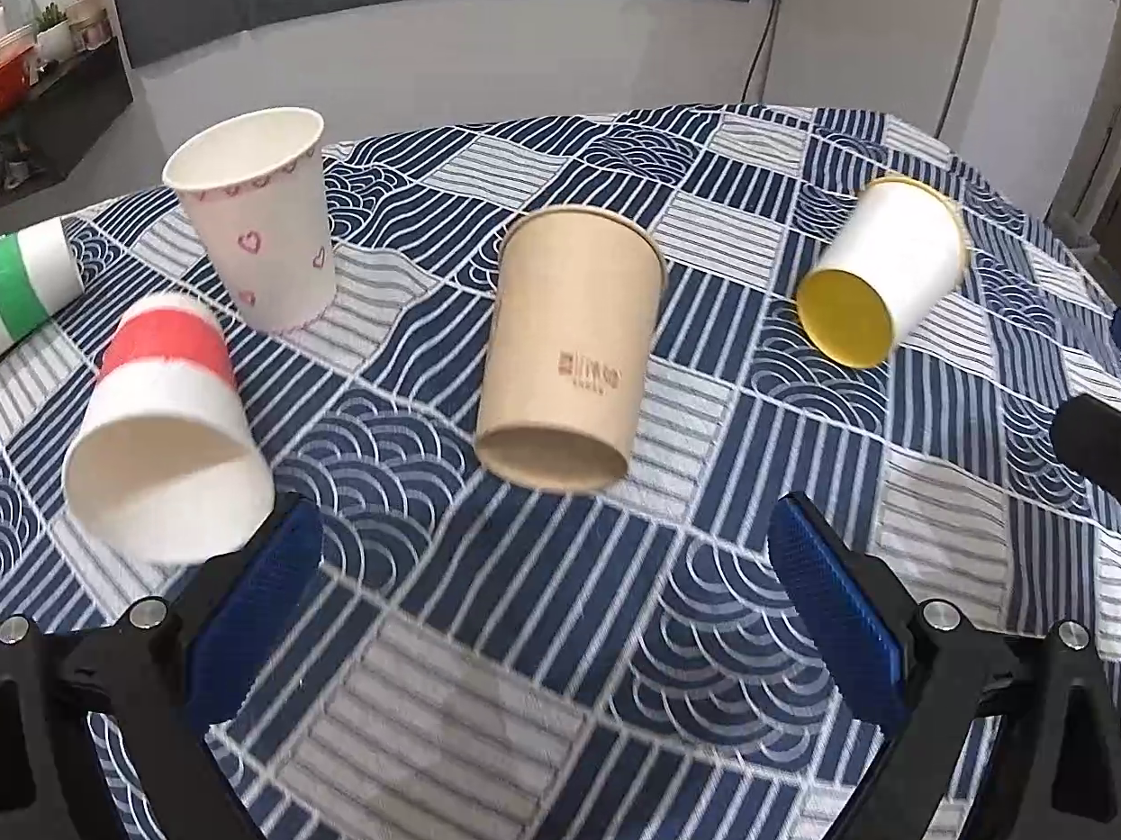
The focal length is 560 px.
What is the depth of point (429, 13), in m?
0.789
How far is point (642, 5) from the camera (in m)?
0.853
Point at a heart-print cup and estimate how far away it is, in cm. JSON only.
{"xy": [246, 180], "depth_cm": 17.8}
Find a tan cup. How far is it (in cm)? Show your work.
Position in the image: (581, 274)
Opposite edges: (551, 492), (591, 207)
Size in the image = √((591 − 551)² + (492 − 207)²) = 288 px
Real size ≈ 10.2 cm
Depth = focal length × real size ÷ size in the image = 560 × 10.2 ÷ 288 = 19.8 cm
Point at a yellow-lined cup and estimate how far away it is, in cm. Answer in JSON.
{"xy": [901, 253], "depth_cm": 21.2}
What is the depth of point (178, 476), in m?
0.163
